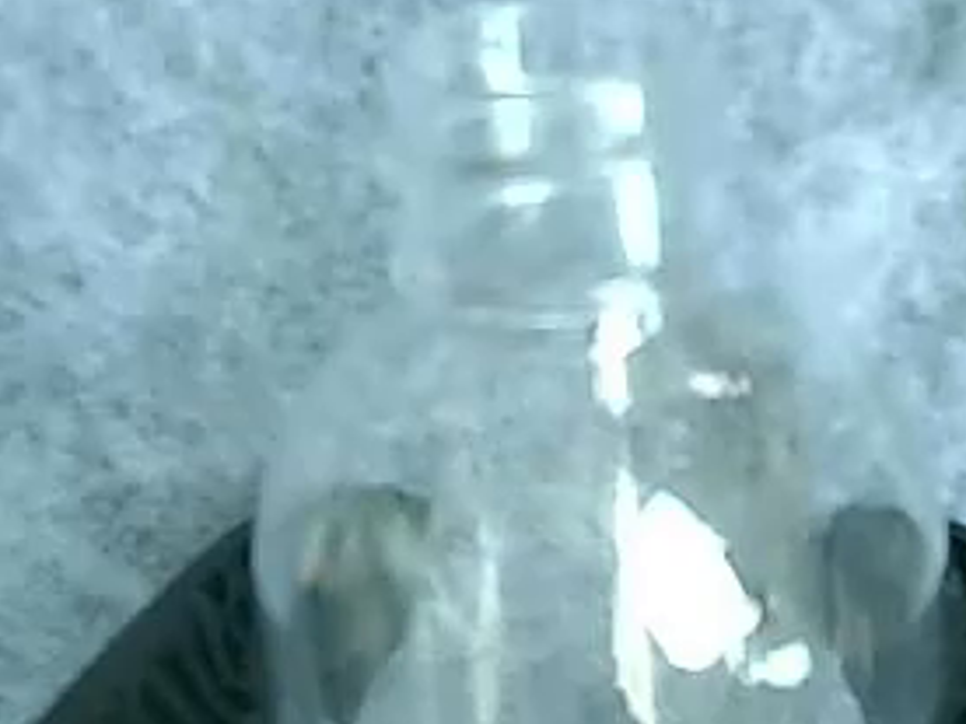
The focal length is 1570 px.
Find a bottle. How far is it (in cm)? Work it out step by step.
Position in the image: (607, 687)
Opposite edges: (257, 536), (943, 536)
Size in pixels = 943 - 257 = 686 px
True size ≈ 4.7 cm
Distance = focal length × true size / size in pixels = 1570 × 4.7 / 686 = 10.8 cm
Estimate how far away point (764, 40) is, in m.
0.103
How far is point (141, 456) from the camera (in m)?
0.118
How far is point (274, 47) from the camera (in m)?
0.104
